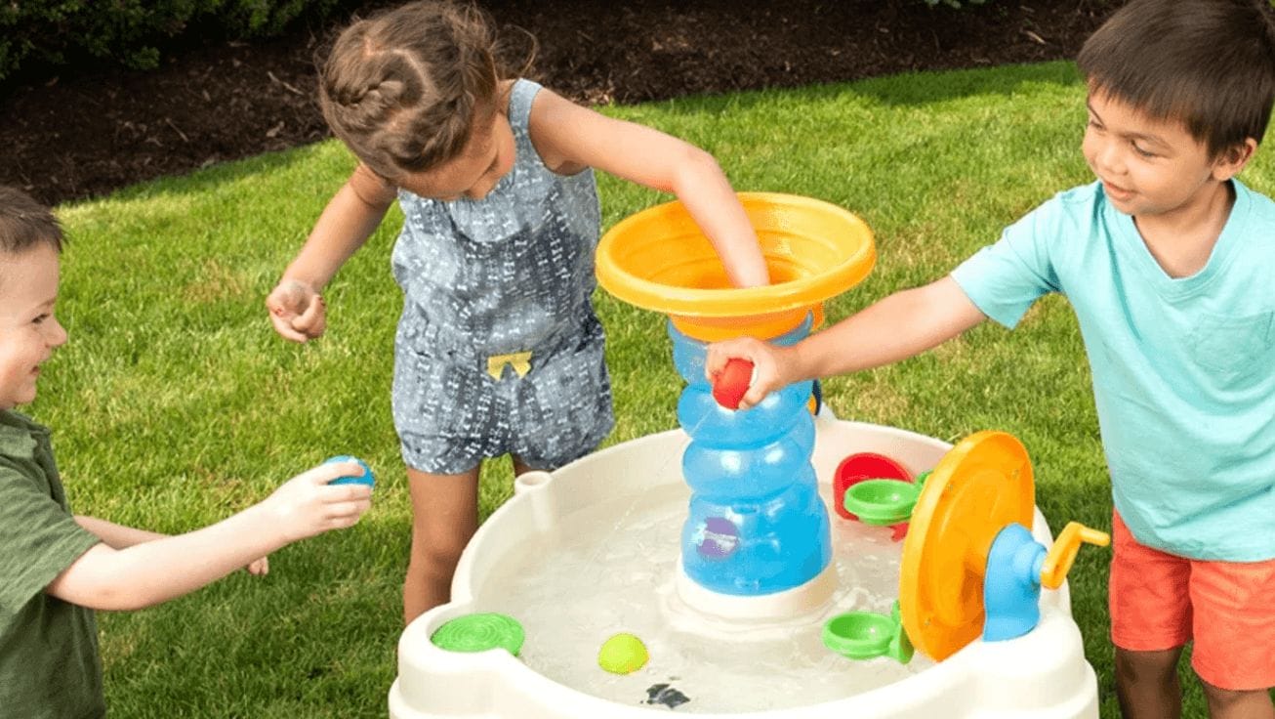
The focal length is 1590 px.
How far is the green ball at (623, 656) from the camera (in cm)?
228.1
